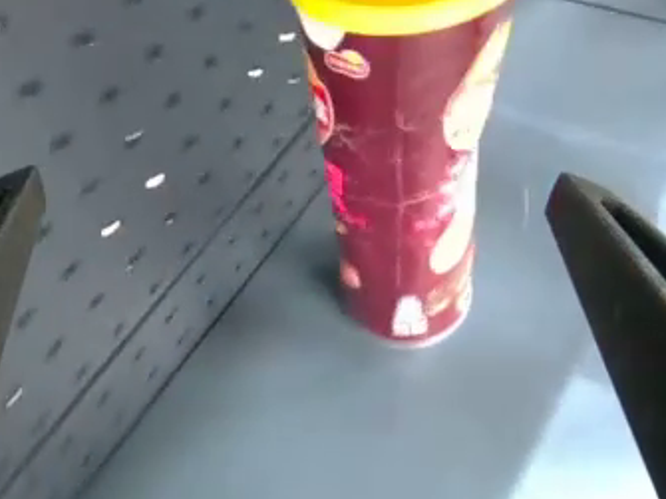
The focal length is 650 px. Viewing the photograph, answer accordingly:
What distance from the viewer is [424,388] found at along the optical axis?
0.31 metres

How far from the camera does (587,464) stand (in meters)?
0.29

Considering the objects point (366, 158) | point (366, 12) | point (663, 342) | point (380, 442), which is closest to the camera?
point (663, 342)

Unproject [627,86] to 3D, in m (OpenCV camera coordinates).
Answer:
(0.179, -0.101, 0.425)

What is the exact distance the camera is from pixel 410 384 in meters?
0.31

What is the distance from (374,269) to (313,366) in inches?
2.44

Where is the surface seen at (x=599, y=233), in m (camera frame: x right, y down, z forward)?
(0.044, -0.003, 0.115)

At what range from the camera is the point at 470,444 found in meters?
0.29

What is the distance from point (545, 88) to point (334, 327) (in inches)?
8.53

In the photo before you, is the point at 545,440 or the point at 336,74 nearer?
the point at 336,74

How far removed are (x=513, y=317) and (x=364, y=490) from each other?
0.11 meters

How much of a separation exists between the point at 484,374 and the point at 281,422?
3.77 inches

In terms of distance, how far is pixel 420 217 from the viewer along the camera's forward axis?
0.828 feet

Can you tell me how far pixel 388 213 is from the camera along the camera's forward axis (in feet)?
0.82

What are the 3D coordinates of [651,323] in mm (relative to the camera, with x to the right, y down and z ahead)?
(45, 10, 100)

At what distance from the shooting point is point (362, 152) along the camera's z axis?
0.23 m

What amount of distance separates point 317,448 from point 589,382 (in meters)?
0.13

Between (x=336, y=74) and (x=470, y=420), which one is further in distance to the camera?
(x=470, y=420)

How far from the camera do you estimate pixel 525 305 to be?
0.34m

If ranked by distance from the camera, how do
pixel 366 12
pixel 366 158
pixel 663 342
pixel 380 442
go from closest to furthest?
1. pixel 663 342
2. pixel 366 12
3. pixel 366 158
4. pixel 380 442

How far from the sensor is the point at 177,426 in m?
0.29

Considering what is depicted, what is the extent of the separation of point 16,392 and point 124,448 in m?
0.09
